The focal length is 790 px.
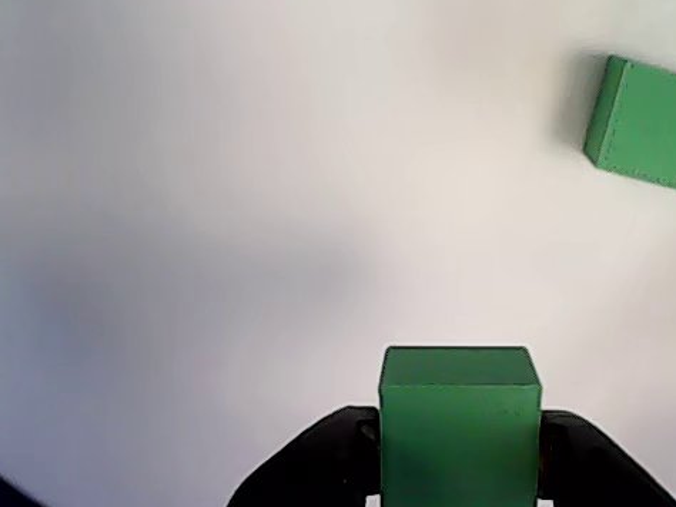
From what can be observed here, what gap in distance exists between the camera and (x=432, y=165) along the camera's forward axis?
0.537 feet

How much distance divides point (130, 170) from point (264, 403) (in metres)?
0.064

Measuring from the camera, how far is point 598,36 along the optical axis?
0.152 metres

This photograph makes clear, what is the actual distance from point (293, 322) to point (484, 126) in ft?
0.200

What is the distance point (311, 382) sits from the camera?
18.0cm

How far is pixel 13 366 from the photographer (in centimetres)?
19.1

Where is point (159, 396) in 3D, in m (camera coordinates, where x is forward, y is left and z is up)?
(0.188, 0.046, -0.035)

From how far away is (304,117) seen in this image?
0.166 m

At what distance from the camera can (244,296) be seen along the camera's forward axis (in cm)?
17.7

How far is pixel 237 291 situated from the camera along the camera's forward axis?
0.582 feet

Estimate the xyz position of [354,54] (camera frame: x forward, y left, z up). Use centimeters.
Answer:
(16.1, -0.3, 4.2)

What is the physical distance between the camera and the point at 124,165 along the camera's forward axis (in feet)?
0.573

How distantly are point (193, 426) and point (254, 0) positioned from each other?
0.338 feet

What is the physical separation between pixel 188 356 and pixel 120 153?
0.168 ft

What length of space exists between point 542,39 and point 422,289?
0.060 m

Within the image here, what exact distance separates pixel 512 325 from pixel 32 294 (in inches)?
4.71

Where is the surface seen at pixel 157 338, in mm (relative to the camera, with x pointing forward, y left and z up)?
(184, 44, -20)

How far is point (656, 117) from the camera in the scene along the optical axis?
151 mm
